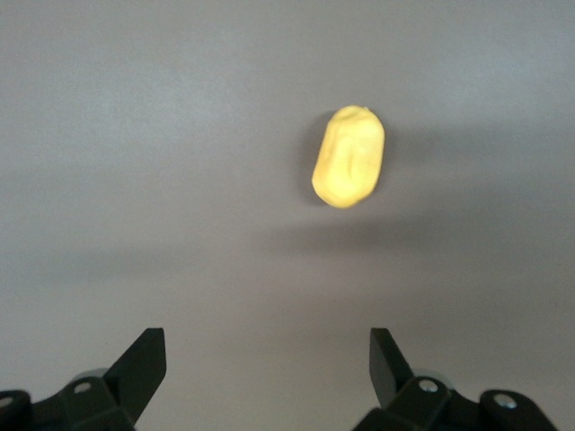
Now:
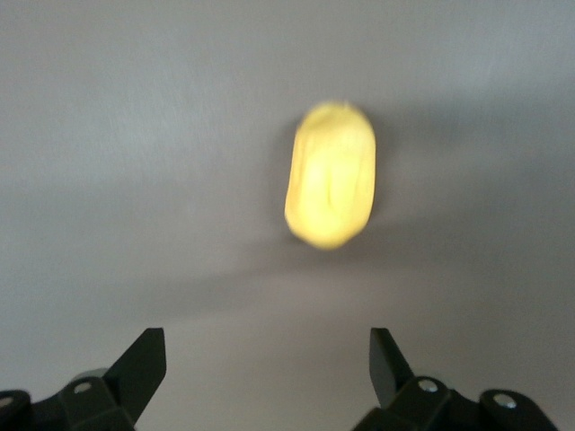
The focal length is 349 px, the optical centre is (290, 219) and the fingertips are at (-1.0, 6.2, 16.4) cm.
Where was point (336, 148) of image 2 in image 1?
[357, 140]
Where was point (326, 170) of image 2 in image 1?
[348, 153]
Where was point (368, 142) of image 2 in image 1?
[380, 136]
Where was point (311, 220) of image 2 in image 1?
[334, 185]
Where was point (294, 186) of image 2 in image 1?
[324, 160]
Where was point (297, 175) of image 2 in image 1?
[328, 153]
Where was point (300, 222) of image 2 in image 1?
[325, 187]
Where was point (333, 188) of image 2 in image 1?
[352, 167]
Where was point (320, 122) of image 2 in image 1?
[347, 117]
